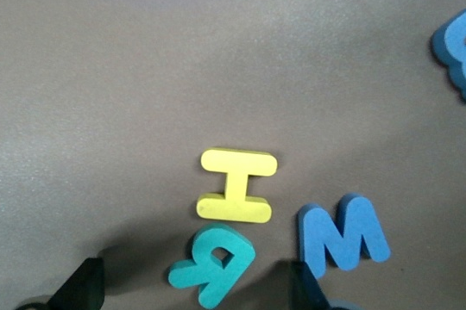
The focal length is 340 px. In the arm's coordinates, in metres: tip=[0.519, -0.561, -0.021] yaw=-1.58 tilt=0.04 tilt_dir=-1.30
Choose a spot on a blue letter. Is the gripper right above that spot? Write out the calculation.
Blue letter: pixel (357, 232)
Where the gripper would land: (196, 278)
Error right in the image ~ 0.071 m
Error up in the image ~ 0.027 m
Image right, in the arm's axes = (cos(yaw), sin(yaw)) = (cos(-1.58), sin(-1.58)) = (-0.009, -1.000)
Image up, in the arm's axes = (-sin(yaw), cos(yaw)) = (1.000, -0.009)
Move = error right * image right + error up * image up = 0.071 * (-0.009, -1.000) + 0.027 * (1.000, -0.009) = (0.026, -0.071) m
Target = tip + move = (0.519, -0.561) + (0.026, -0.071) = (0.545, -0.632) m
Length of the move = sqrt(0.026**2 + (-0.071)**2) = 0.076 m
Lined up (within 0.02 m)? 0.076 >= 0.02, so no
